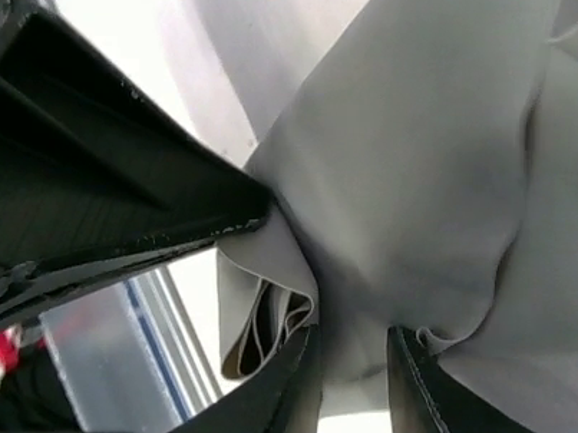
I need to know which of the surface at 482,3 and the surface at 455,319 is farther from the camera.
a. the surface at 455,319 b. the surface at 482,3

a.

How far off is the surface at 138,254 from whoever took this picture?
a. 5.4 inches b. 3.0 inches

a.

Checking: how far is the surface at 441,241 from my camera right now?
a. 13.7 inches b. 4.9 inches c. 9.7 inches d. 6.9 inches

b.

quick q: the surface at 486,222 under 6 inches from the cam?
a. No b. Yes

b.

